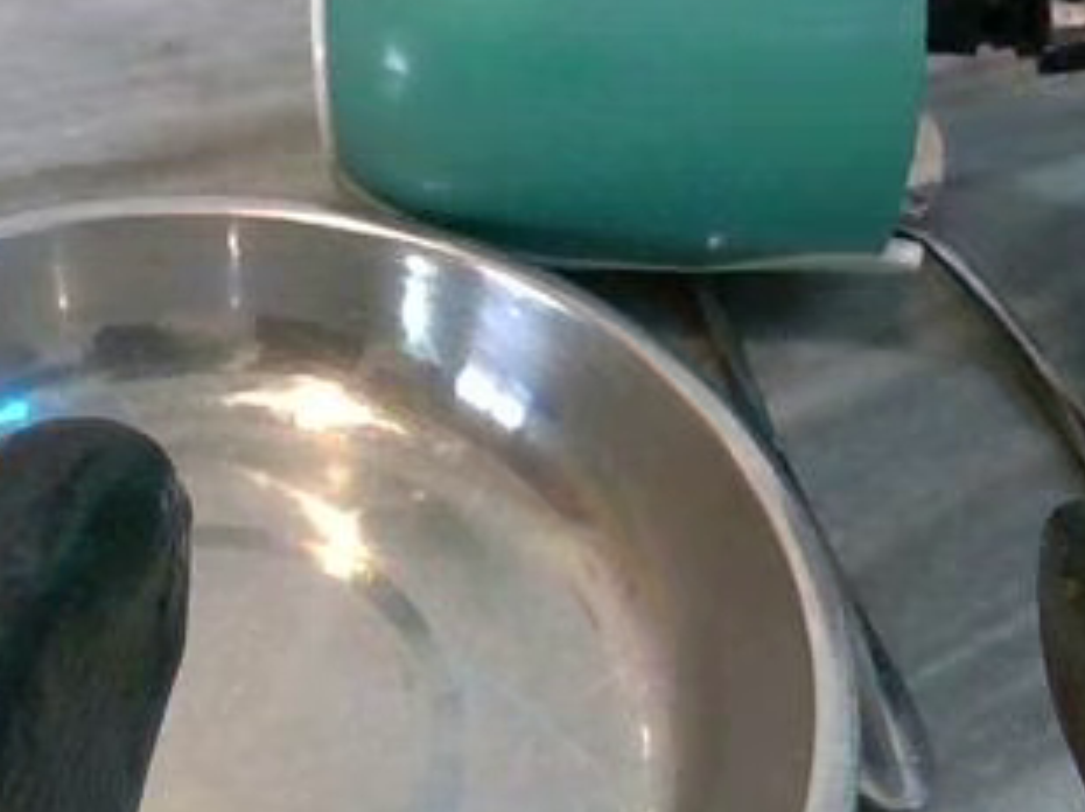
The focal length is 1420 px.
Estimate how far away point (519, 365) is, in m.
0.23
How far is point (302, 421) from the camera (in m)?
0.23
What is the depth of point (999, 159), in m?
0.32
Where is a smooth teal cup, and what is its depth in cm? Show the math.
Pixel: (621, 33)
Edge pixels: (316, 47), (924, 27)
Span in the image = √((924 - 316)² + (47 - 27)²) = 608 px
Physical span ≈ 9.9 cm
Depth = focal length · physical span / span in the image = 1420 · 9.9 / 608 = 23.1 cm
